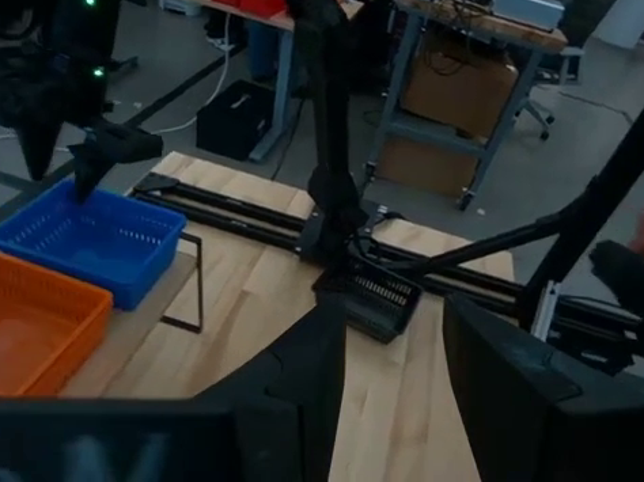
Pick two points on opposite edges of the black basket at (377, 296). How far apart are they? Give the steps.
Actual size ≈ 16.3 cm
Opposite edges: (322, 275), (409, 318)
Apparent size = √((409 - 322)² + (318 - 275)²) = 97 px
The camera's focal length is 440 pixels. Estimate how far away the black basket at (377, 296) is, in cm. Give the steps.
Distance from the camera = focal length × actual size / apparent size = 440 × 16.3 / 97 = 73.9 cm
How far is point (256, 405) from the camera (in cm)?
5.7
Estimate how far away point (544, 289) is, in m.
0.742
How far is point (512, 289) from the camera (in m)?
0.831
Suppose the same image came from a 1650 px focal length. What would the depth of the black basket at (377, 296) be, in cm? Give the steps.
Distance from the camera = focal length × actual size / apparent size = 1650 × 16.3 / 97 = 277.3 cm
